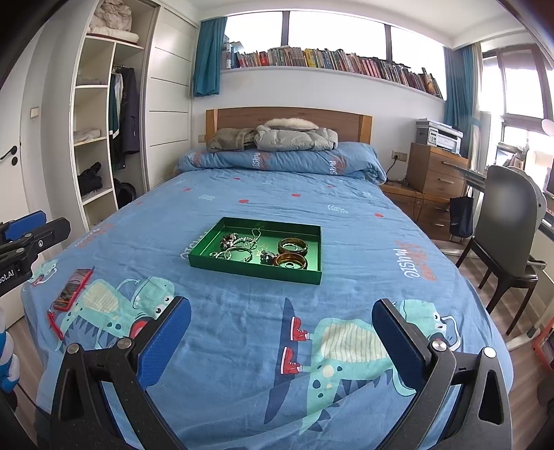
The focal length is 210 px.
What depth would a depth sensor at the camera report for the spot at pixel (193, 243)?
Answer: 55 centimeters
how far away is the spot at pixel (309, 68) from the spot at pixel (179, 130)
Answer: 136 centimeters
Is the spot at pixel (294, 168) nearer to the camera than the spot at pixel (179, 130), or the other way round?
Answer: The spot at pixel (294, 168)
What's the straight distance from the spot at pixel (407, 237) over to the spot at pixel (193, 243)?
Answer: 69 centimeters
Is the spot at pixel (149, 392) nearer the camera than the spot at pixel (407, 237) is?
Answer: Yes
